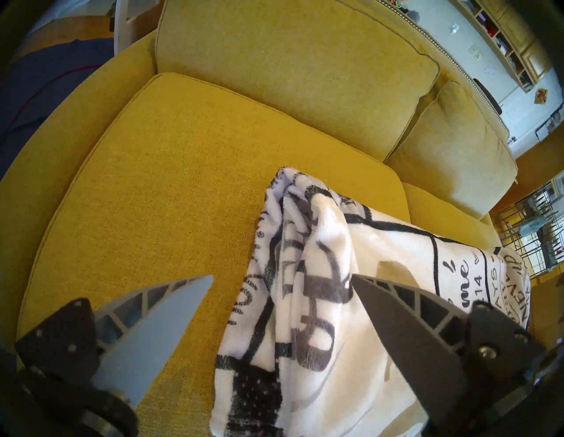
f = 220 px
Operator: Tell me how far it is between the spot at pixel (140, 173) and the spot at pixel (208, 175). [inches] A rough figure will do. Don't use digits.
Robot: three inches
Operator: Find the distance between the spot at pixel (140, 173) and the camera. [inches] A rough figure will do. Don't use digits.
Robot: nine inches
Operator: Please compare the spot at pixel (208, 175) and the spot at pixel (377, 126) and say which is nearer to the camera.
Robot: the spot at pixel (208, 175)
